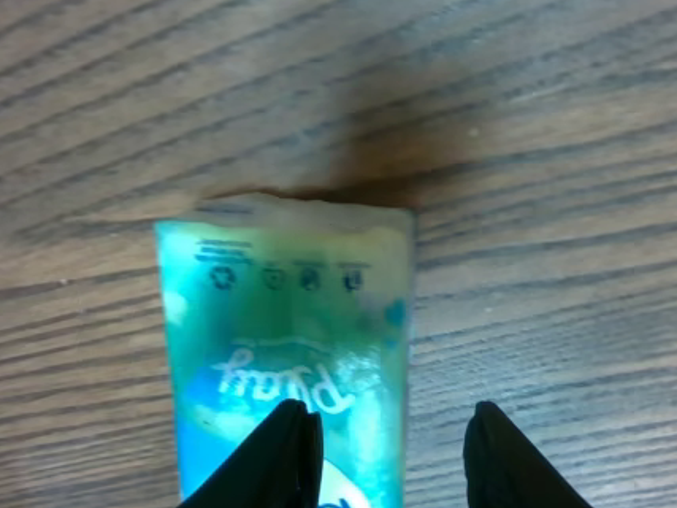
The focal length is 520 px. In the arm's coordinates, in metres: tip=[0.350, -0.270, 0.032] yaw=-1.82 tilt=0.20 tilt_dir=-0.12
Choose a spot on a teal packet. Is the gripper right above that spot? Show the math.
Teal packet: at (287, 270)
Where the gripper would land: (378, 410)
Error right in the picture ≈ -0.017 m
Error up in the picture ≈ 0.029 m
Picture right, in the arm's axes = (cos(yaw), sin(yaw)) = (cos(-1.82), sin(-1.82)) = (-0.247, -0.969)
Picture up, in the arm's axes = (-sin(yaw), cos(yaw)) = (0.969, -0.247)
Move = error right × picture right + error up × picture up = -0.017 × (-0.247, -0.969) + 0.029 × (0.969, -0.247) = (0.032, 0.009) m
New position = tip + move = (0.350, -0.270) + (0.032, 0.009) = (0.382, -0.261) m
Distance to move = √(0.032² + 0.009²) = 0.033 m
Lined up (within 0.02 m)? 0.033 ≥ 0.02, so no
